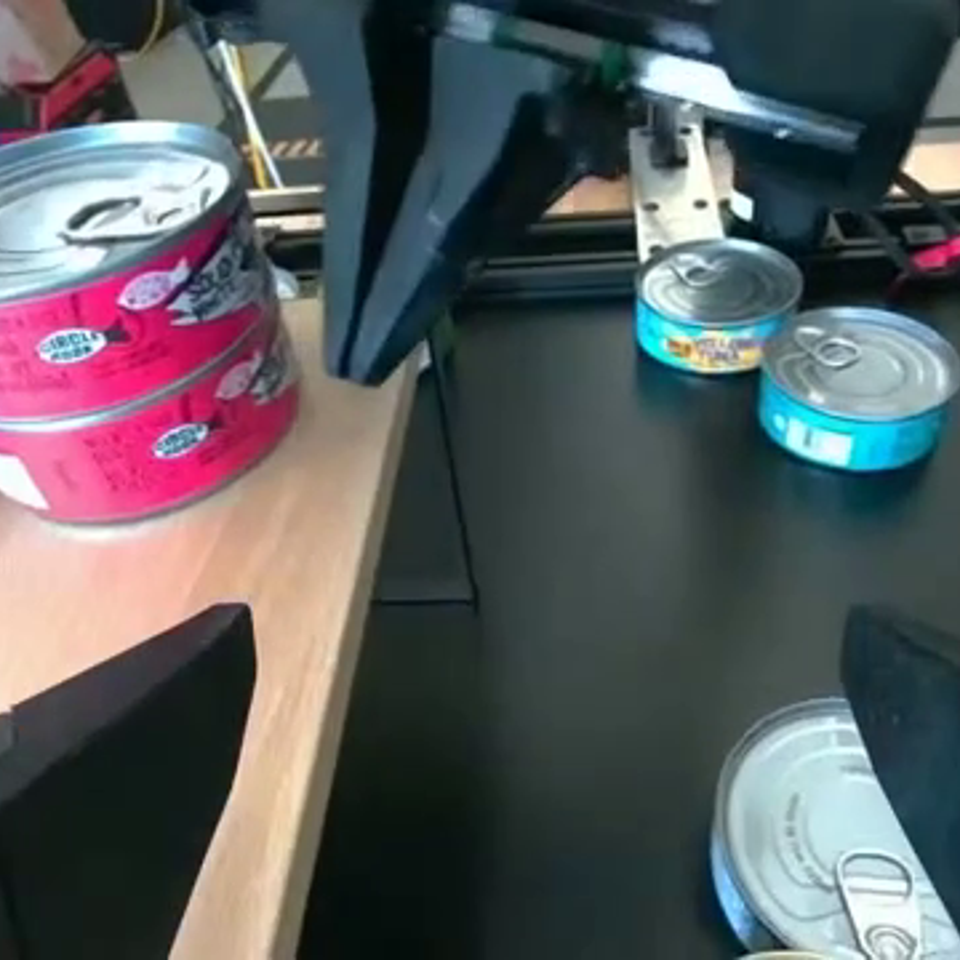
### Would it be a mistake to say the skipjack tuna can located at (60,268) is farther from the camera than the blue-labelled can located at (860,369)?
Yes

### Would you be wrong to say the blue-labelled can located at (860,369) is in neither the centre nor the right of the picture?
Yes

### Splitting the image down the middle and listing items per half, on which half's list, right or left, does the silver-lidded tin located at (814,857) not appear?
Left

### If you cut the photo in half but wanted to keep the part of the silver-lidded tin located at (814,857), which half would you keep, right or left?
Right

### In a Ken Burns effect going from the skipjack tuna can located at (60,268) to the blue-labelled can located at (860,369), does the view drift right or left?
Right

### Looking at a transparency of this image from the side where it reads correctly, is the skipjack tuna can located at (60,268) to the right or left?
Left

